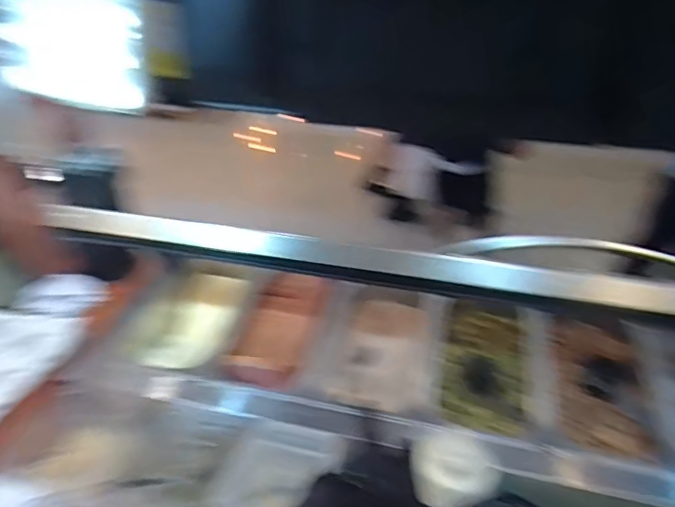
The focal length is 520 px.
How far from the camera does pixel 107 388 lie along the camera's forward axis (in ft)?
2.863

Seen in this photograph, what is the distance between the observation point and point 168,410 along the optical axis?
83.2 centimetres

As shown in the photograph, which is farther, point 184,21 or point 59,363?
point 59,363

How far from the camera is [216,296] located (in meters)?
1.113

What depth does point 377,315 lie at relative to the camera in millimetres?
1042

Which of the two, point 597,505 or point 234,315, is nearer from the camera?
point 597,505

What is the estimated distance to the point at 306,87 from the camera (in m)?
0.826

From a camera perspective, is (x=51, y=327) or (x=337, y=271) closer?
(x=337, y=271)

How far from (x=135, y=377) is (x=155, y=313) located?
175 mm

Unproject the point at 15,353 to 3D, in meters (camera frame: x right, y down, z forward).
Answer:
(-0.529, 0.164, 0.856)

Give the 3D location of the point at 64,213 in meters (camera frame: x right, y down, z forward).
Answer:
(-0.410, -0.059, 0.782)

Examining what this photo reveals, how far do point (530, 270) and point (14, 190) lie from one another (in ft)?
2.974

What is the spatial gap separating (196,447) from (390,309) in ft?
1.422

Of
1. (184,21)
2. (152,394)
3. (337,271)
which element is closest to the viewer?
(337,271)

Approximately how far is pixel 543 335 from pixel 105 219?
76.7 centimetres

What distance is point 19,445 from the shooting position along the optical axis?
2.610ft

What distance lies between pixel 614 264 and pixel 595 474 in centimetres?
30.2

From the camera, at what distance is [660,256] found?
603mm

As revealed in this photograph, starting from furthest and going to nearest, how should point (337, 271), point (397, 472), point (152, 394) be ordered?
1. point (152, 394)
2. point (337, 271)
3. point (397, 472)

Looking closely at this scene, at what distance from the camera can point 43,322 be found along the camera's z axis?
92.6cm

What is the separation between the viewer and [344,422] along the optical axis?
0.756 metres

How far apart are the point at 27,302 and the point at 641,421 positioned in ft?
3.543

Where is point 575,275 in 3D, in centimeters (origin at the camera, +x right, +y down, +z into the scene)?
(27.4, 2.6, 60.0)
